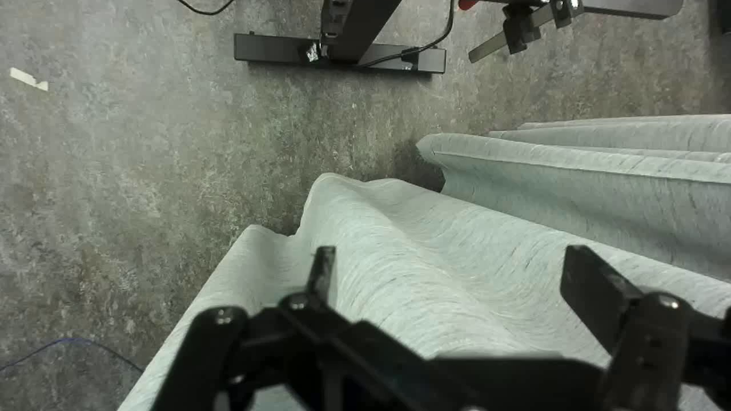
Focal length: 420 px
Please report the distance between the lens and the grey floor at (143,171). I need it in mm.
The estimated depth of the grey floor at (143,171) from the camera is 1178 mm.
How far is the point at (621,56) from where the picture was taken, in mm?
Along the camera's viewing axis, the point at (621,56) is 1389 mm out.
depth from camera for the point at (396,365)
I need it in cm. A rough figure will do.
From the viewpoint of this photo, the point at (396,365) is 9 cm away.
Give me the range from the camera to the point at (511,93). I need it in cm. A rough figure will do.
The point at (511,93) has a depth from the camera of 133 cm.
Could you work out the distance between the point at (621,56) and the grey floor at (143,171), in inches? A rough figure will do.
The 3D distance between the point at (621,56) and the grey floor at (143,171) comes to 61 in.
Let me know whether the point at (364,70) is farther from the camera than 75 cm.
Yes.
